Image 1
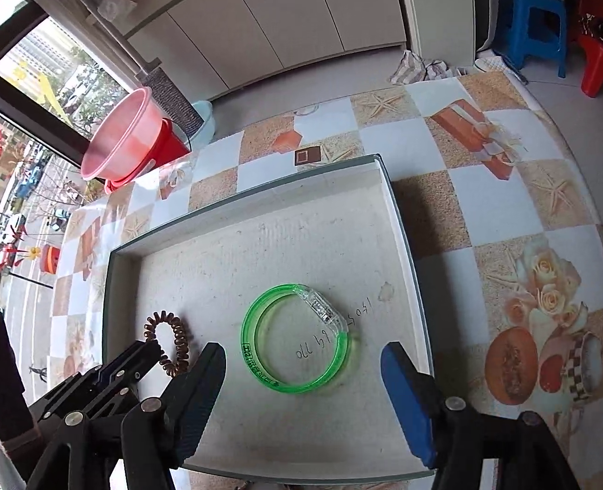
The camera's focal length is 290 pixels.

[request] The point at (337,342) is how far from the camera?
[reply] 17.2 cm
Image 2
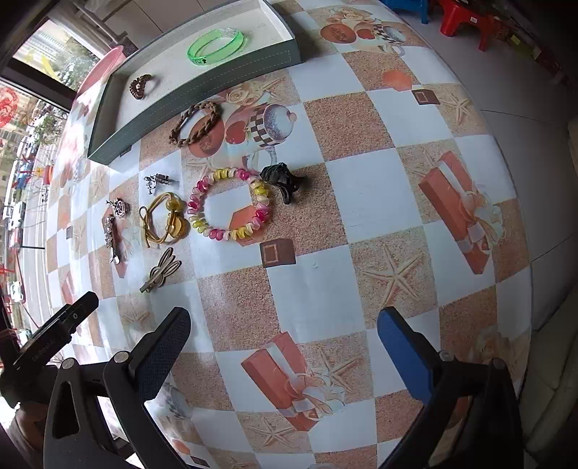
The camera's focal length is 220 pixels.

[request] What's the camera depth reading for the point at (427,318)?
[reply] 14.1 cm
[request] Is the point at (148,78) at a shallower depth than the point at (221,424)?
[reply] No
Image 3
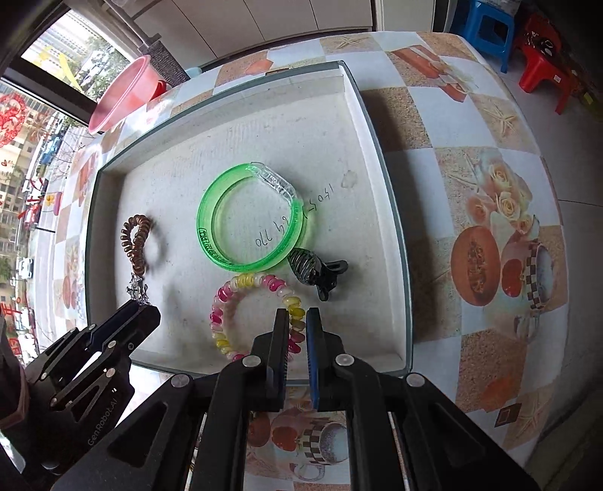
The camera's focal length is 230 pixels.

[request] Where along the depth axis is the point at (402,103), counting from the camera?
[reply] 14.3 cm
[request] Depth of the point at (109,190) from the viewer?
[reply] 20.9 cm
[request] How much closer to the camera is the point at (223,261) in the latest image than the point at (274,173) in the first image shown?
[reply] 11.2 cm
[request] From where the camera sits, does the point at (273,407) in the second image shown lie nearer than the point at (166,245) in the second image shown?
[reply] Yes
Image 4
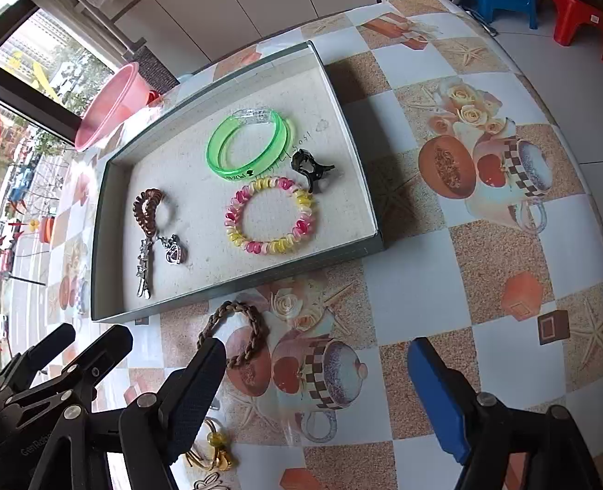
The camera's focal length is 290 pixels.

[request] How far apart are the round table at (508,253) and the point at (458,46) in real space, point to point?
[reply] 21.6 cm
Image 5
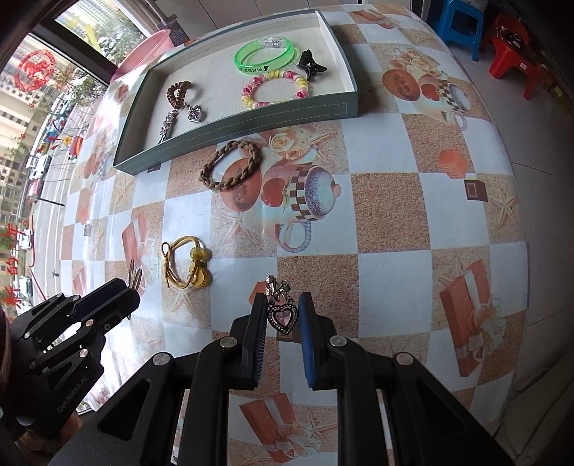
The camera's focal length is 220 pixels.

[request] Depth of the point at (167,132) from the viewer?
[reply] 22.5 cm
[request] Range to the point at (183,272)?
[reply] 20.1 cm
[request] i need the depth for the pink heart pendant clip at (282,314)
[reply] 12.5 cm
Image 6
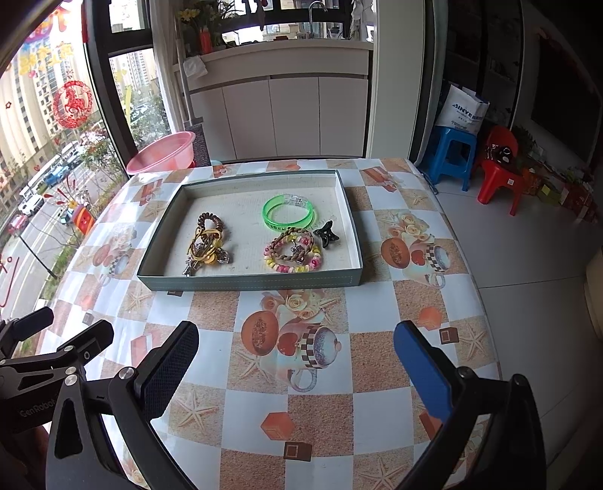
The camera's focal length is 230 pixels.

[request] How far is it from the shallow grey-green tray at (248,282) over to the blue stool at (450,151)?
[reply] 167.8 cm
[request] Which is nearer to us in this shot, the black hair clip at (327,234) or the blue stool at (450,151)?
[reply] The black hair clip
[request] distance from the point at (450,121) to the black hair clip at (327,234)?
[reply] 142.0 cm
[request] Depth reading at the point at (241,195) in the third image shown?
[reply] 16.6 cm
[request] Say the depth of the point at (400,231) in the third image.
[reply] 10.8 cm
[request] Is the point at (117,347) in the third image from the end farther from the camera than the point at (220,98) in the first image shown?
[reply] No
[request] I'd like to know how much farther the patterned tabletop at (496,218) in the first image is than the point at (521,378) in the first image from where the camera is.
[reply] 4.3 cm
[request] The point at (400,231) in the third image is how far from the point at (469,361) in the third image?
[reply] 10.9 cm
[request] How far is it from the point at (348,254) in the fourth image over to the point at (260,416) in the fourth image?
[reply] 13.6 cm
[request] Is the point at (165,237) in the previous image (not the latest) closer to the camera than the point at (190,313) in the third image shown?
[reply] No
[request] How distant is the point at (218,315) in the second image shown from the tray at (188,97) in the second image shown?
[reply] 22.4 cm
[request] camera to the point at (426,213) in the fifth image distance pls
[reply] 15.1 cm
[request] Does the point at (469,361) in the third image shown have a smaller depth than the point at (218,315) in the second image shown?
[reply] Yes
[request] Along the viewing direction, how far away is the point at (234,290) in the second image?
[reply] 17.4 cm
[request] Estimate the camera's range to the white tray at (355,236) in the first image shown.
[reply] 21.1 cm
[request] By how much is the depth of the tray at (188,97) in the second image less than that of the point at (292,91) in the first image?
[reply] 98.2 cm
